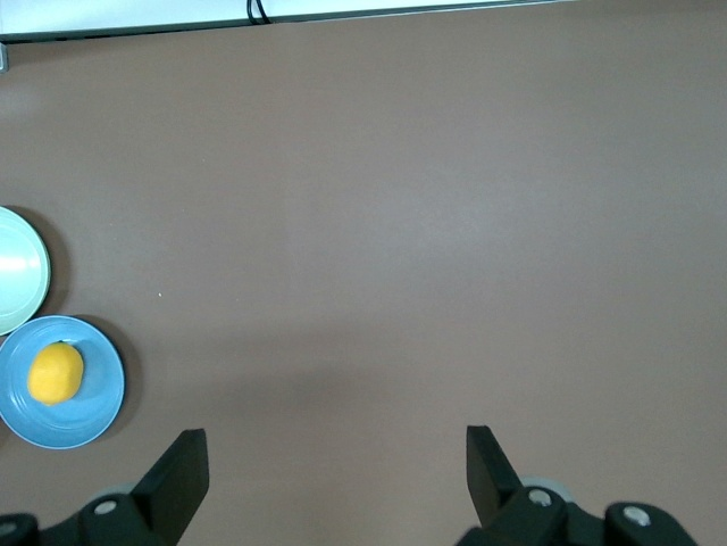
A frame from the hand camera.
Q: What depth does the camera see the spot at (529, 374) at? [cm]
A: about 64.0 cm
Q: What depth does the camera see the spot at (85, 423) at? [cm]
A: about 65.7 cm
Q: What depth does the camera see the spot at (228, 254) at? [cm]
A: about 65.2 cm
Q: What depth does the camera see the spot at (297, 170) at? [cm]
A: about 64.5 cm
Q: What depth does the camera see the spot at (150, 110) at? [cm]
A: about 65.1 cm
